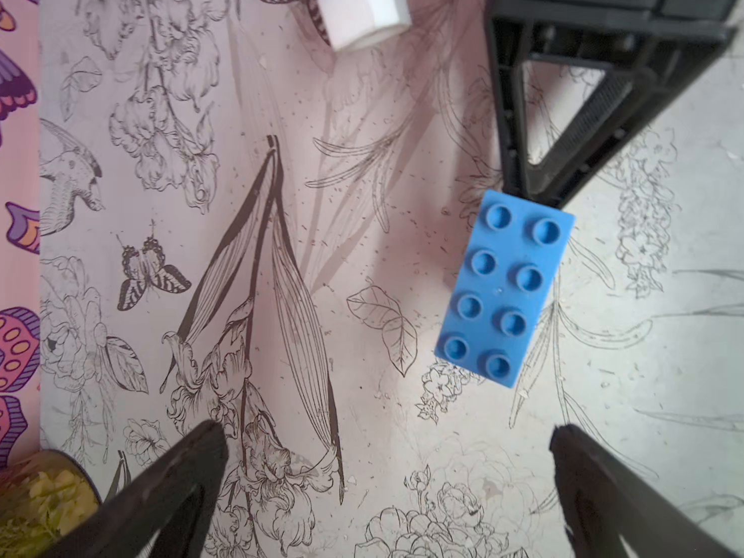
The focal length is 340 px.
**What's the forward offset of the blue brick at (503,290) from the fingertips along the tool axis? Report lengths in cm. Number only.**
3.8

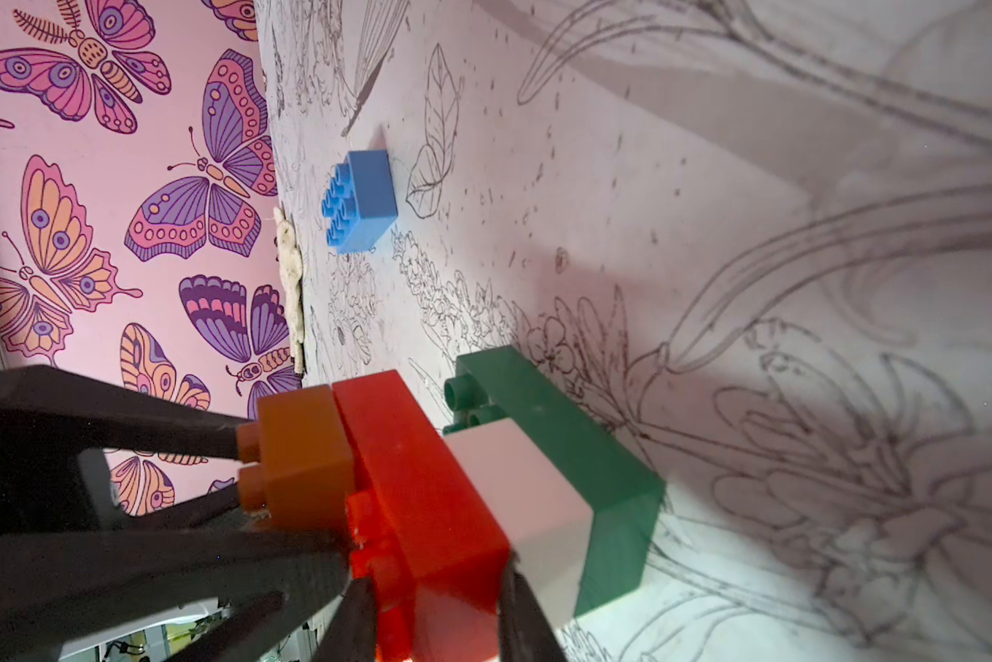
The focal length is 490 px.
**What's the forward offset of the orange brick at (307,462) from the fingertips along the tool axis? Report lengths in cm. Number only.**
2.1

